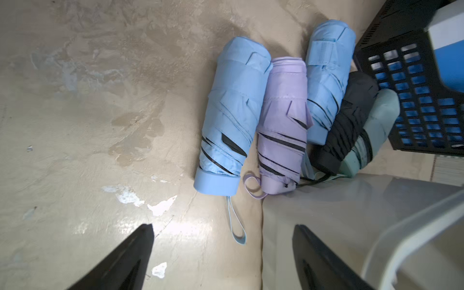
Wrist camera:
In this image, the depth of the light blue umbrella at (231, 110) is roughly 16.1 centimetres.
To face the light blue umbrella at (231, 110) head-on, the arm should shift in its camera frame up.
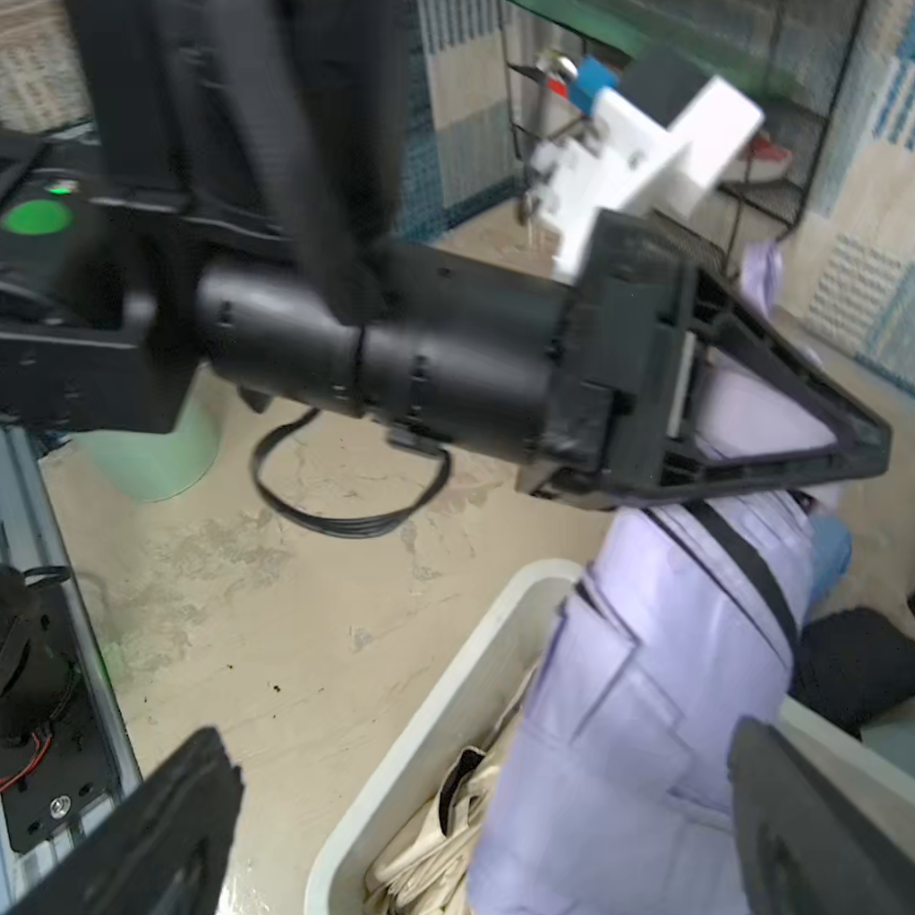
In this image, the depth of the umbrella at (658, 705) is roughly 16.9 centimetres.
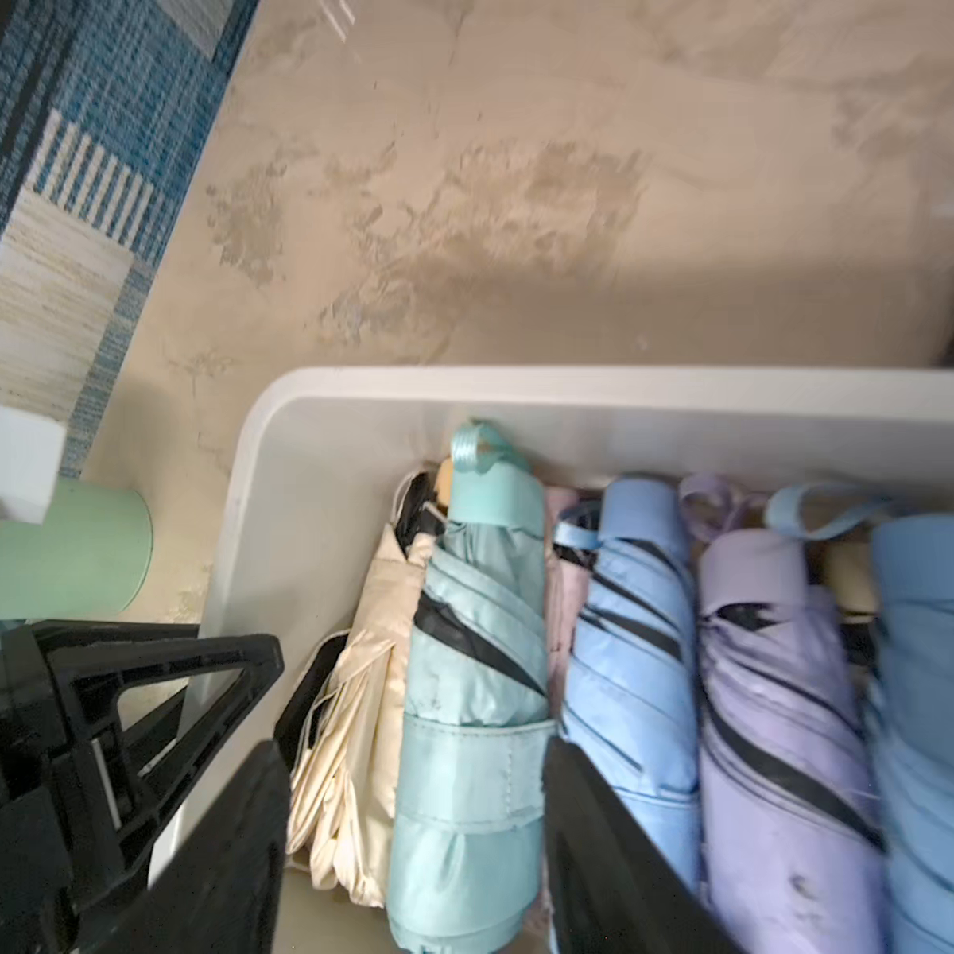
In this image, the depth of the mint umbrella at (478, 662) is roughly 18.9 centimetres.
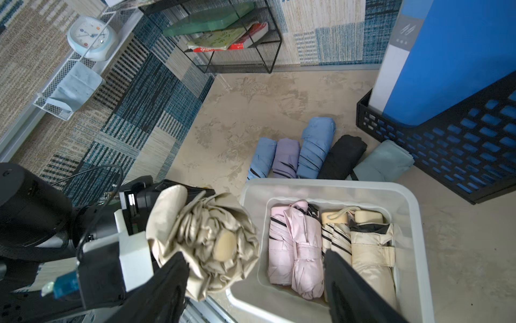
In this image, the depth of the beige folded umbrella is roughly 14.7 centimetres.
